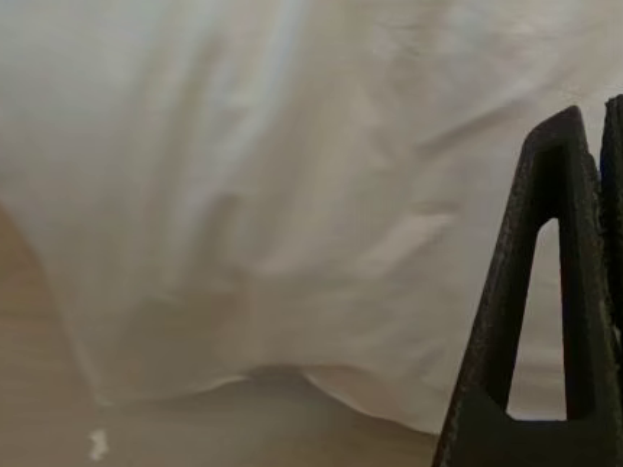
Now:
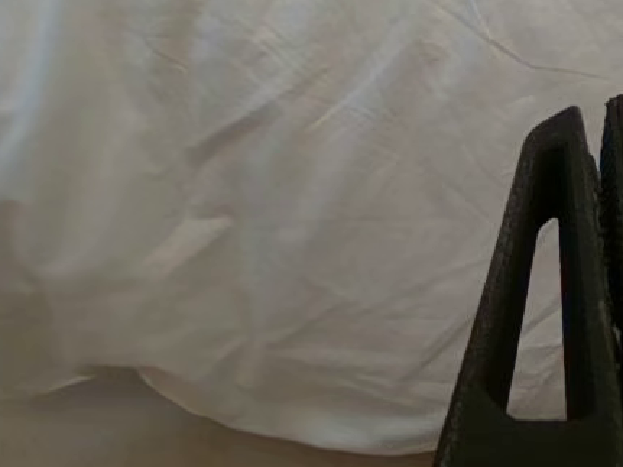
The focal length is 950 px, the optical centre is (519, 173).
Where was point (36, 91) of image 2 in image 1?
[274, 85]
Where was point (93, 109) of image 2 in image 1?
[330, 103]
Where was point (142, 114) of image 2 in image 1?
[380, 109]
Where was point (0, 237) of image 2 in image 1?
[215, 234]
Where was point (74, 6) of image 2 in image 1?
out of view
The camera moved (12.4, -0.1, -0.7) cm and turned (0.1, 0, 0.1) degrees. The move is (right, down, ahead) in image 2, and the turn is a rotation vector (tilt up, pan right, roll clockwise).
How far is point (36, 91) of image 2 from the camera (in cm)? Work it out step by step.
Match in image 1: (274, 85)
Lens distortion: small
Without the rotation = (274, 85) rotated by (-0.1, 0, -0.1) degrees = (274, 87)
Shift in x = 274 − 36 = 238 px
Pixels from centre = 274 − 519 = -245 px
Depth = (focal length × move right − pixels from centre × move ahead) / shift = (950 × 12.4 − (-245) × (-0.7)) / 238 = (11780 − 171.5) / 238 = 11608.5 / 238 = 48.8 cm
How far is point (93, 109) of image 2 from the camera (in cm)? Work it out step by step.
Match in image 1: (330, 103)
Lens distortion: small
Without the rotation = (330, 103) rotated by (-0.1, 0, -0.1) degrees = (330, 105)
Shift in x = 330 − 93 = 237 px
Pixels from centre = 330 − 519 = -189 px
Depth = (focal length × move right − pixels from centre × move ahead) / shift = (950 × 12.4 − (-189) × (-0.7)) / 237 = (11780 − 132.3) / 237 = 11647.7 / 237 = 49.1 cm
